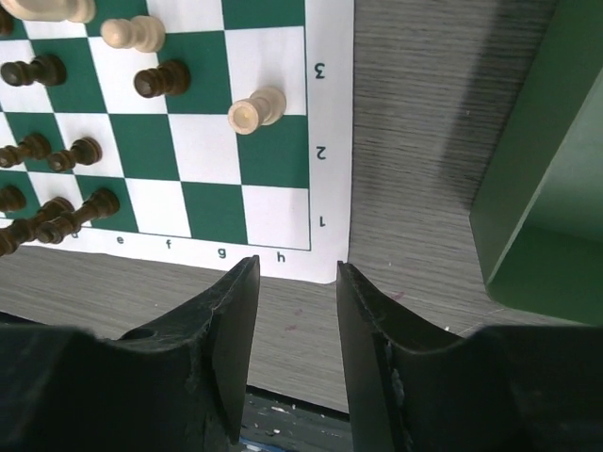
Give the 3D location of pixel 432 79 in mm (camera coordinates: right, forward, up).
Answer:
(54, 153, 61)

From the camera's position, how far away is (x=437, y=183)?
17.2 cm

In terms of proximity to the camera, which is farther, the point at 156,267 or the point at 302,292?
the point at 156,267

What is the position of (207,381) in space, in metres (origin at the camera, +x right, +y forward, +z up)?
(-0.019, 0.072, -0.031)

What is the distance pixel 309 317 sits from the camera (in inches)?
9.08

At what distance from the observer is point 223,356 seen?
3.36 inches

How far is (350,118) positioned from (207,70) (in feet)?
0.233

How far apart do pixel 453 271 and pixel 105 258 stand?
0.731 feet

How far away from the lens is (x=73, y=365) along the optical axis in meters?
0.035

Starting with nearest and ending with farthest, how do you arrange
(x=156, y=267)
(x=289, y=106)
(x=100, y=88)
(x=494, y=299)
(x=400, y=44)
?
(x=494, y=299) → (x=400, y=44) → (x=289, y=106) → (x=100, y=88) → (x=156, y=267)

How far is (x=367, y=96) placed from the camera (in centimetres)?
16.2

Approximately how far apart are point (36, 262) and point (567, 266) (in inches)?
13.01

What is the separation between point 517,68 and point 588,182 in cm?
5.8

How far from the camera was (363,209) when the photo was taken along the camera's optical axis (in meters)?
0.188

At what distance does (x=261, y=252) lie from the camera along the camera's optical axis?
0.215 m

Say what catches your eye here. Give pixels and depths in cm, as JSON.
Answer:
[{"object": "cream pawn", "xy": [254, 111], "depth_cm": 14.4}]

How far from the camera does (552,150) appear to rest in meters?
0.104

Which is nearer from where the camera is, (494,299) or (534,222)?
(494,299)
